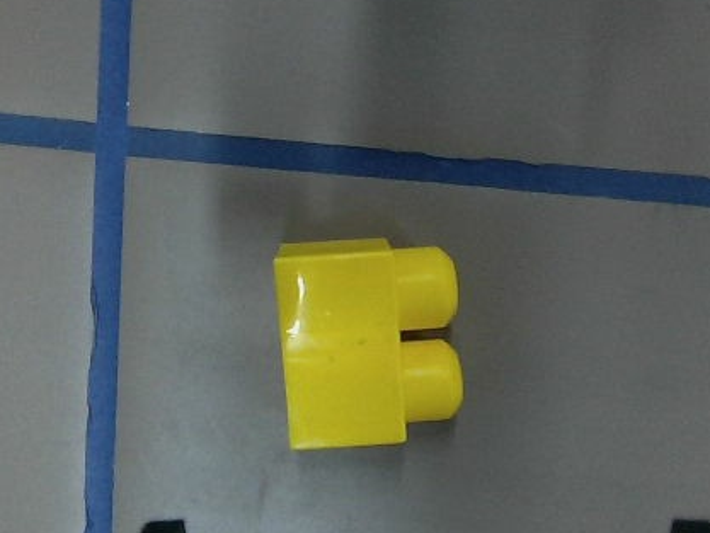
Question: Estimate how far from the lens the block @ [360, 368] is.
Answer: 24.7 cm.

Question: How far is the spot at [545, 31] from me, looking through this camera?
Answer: 25.8 cm.

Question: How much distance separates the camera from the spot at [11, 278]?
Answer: 27.3 cm.

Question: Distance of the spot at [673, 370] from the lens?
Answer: 27.8 cm.

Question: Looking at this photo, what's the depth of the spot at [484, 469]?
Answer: 28.4 cm.

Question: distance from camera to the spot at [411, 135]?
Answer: 26.4 cm.

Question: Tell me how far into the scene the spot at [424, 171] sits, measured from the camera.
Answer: 26.5 cm.

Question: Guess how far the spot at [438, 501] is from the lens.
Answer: 28.6 cm.

